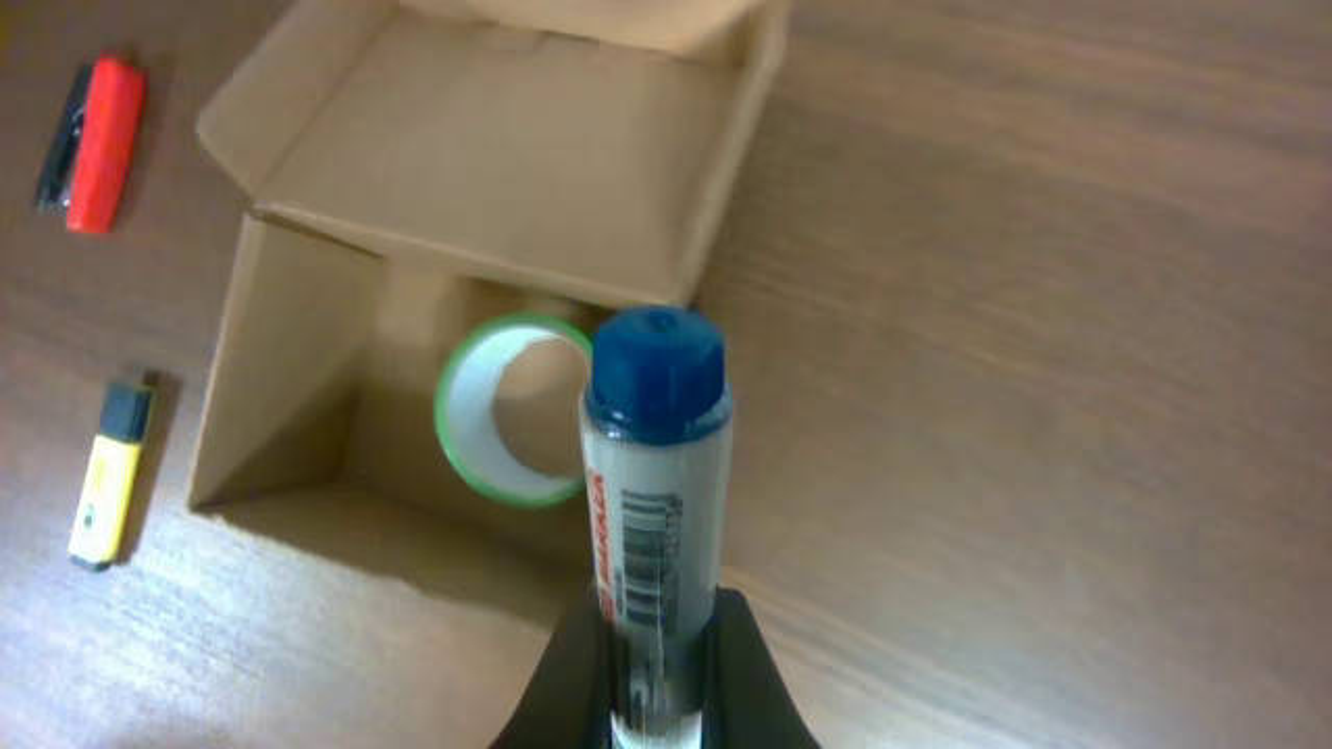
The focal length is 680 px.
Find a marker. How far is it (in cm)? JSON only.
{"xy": [127, 406], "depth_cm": 39.9}
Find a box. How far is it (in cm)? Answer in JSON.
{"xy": [510, 148], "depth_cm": 29.1}
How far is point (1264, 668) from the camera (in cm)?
30.2
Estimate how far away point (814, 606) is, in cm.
33.8
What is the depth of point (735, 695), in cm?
6.4
